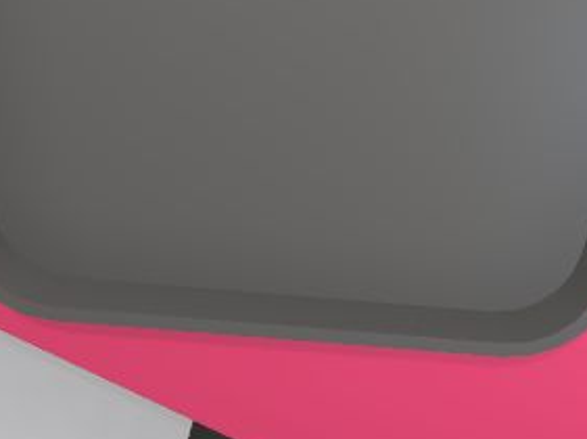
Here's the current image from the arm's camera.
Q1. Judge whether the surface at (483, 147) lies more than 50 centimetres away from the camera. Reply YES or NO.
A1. NO

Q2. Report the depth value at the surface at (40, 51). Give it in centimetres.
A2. Looks like 31.5 centimetres.

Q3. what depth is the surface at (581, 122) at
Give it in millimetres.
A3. Looks like 316 millimetres.

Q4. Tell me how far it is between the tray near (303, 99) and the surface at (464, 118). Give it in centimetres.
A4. I'd say 7.2 centimetres.

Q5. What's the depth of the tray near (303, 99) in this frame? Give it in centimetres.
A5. Roughly 31.8 centimetres.

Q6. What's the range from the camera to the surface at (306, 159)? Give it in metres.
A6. I'd say 0.329 metres.

